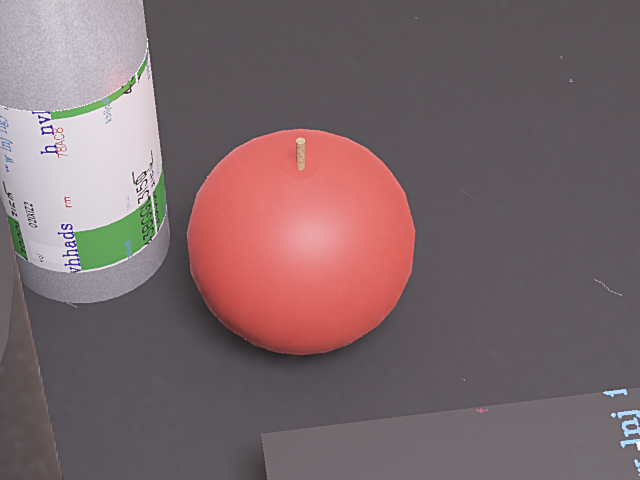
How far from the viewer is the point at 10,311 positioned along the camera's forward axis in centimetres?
26.2

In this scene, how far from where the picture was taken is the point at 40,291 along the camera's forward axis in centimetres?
41.1

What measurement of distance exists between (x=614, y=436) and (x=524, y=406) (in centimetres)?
2.5

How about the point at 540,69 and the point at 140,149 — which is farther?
the point at 540,69

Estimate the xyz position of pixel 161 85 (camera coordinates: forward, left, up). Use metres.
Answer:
(0.480, 0.058, 0.057)

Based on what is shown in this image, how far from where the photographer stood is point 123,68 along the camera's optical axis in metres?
0.354

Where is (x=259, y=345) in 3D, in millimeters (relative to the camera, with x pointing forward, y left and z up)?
(381, 18, -31)

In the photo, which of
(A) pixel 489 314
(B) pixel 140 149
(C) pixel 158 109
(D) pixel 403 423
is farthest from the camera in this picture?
(C) pixel 158 109

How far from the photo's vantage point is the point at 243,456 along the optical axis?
0.374m

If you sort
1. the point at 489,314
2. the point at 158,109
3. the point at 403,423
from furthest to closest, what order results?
the point at 158,109 > the point at 489,314 > the point at 403,423

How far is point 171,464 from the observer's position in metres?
0.372

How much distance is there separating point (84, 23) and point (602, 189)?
0.638 feet

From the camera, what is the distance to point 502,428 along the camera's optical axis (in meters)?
0.348

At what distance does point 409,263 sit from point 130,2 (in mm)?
108

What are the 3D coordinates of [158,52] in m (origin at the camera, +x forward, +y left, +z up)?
(0.492, 0.061, 0.071)

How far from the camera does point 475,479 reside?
0.338 meters

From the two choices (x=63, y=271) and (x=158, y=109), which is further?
(x=158, y=109)

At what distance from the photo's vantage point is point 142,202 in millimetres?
393

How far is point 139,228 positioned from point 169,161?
0.060 m

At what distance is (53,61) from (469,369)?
0.503 feet

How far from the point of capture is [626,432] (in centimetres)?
34.8
